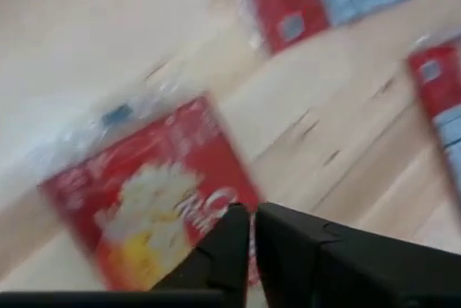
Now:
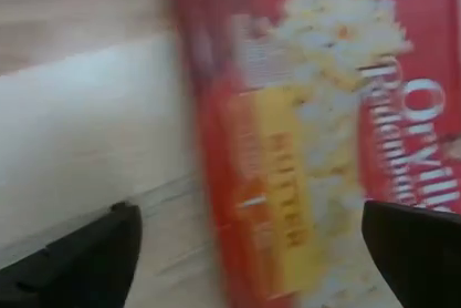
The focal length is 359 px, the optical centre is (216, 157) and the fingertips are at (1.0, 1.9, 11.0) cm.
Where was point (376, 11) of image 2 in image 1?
[172, 172]
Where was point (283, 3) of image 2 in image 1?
[119, 195]
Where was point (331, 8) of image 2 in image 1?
[145, 185]
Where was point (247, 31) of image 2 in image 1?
[105, 218]
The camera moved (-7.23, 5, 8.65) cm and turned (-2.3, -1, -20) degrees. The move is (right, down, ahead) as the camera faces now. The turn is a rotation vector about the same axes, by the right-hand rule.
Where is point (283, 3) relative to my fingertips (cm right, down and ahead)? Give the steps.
In image 1: (119, 195)
Lens distortion: small
Corrected for the turn = (119, 195) rotated by (2.3, 1, 20) degrees = (121, 147)
Shift in x = 121 − 283 = -162 px
Pixels from centre = 121 − 216 = -95 px
Depth = (focal length × move right − pixels from centre × move ahead) / shift = (359 × (-7.23) − (-95) × 8.65) / (-162) = (-2595.57 − (-821.75)) / (-162) = -1773.82 / (-162) = 10.9 cm
Right of the camera = (x − centre x) × depth / focal length = (283 − 216) × 10.9 / 359 = 2.0 cm
Down from the camera = (y − centre y) × depth / focal length = (3 − 157) × 10.9 / 359 = -4.7 cm
Offset = (right, down, depth) − fingertips = (2.0, -4.7, 10.9) − (1.0, 1.9, 11.0) = (1.0, -6.6, -0.1) cm
Between the fingers? no
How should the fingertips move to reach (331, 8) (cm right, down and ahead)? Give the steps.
In image 1: (145, 185)
Lens distortion: small
Corrected for the turn = (145, 185) rotated by (2.3, 1, 20) degrees = (149, 146)
Shift in x = 149 − 331 = -182 px
Pixels from centre = 149 − 216 = -67 px
Depth = (focal length × move right − pixels from centre × move ahead) / shift = (359 × (-7.23) − (-67) × 8.65) / (-182) = (-2595.57 − (-579.55)) / (-182) = -2016.02 / (-182) = 11.1 cm
Right of the camera = (x − centre x) × depth / focal length = (331 − 216) × 11.1 / 359 = 3.6 cm
Down from the camera = (y − centre y) × depth / focal length = (8 − 157) × 11.1 / 359 = -4.6 cm
Offset = (right, down, depth) − fingertips = (3.6, -4.6, 11.1) − (1.0, 1.9, 11.0) = (2.6, -6.5, 0.1) cm
Between the fingers? no
